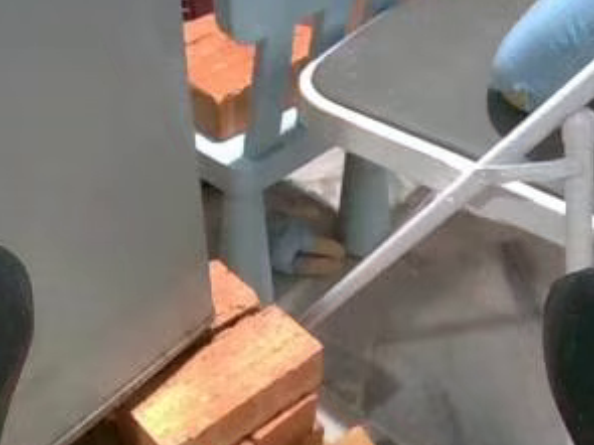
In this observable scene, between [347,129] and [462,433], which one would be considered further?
[462,433]

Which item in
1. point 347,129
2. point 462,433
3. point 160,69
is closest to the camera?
point 160,69

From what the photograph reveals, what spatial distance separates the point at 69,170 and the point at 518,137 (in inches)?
13.84

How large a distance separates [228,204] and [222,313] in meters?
0.158

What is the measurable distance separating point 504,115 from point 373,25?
0.681ft

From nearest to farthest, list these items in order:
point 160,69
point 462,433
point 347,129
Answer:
point 160,69, point 347,129, point 462,433

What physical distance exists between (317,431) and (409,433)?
0.413 ft

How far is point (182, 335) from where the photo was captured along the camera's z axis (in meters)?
0.782

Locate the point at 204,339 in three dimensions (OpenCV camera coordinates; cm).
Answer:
(-9.6, 12.0, 83.1)

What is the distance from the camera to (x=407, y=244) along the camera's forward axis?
800 mm

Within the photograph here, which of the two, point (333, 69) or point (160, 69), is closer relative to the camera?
point (160, 69)

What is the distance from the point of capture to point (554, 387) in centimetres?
10.3

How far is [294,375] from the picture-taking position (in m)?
0.820

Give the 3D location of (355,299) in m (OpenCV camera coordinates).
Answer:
(0.078, 0.106, 1.125)

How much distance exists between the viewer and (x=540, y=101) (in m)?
0.713

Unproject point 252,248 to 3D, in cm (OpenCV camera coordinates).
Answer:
(-5.5, 3.3, 99.1)

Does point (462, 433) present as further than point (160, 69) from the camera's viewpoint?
Yes

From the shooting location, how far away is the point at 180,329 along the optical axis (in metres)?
0.779

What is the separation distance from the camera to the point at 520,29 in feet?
2.410

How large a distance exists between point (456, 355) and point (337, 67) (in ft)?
1.376

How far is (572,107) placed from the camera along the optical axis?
0.626m

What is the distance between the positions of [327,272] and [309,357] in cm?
33.6

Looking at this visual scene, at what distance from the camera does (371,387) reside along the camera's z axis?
3.322 feet
